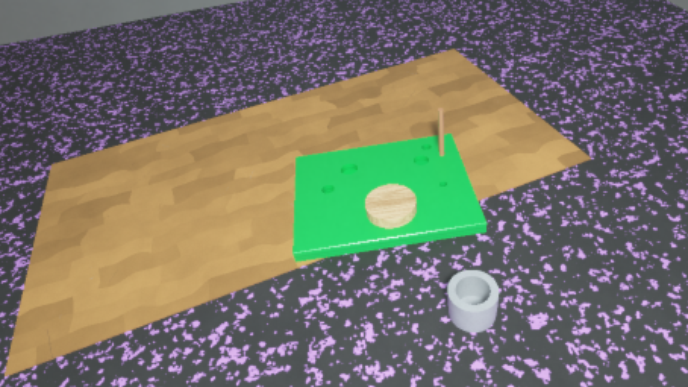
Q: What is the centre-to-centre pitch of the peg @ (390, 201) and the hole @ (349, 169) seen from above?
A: roughly 62 mm
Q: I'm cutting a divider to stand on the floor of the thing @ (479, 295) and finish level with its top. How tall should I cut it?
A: roughly 20 mm
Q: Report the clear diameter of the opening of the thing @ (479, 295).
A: roughly 21 mm
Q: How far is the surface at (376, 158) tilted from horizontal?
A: roughly 0°
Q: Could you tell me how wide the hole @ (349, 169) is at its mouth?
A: roughly 14 mm
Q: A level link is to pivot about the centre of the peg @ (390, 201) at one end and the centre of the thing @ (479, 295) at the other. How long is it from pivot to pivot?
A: roughly 98 mm
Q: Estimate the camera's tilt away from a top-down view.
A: roughly 48°
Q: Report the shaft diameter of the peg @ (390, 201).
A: roughly 38 mm
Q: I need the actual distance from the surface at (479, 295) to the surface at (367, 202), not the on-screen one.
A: roughly 106 mm
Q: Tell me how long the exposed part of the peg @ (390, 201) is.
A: roughly 8 mm
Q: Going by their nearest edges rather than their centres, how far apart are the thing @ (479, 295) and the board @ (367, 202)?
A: roughly 47 mm
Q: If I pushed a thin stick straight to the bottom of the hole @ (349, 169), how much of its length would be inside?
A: roughly 6 mm
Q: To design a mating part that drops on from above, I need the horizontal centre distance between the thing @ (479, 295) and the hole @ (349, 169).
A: roughly 160 mm
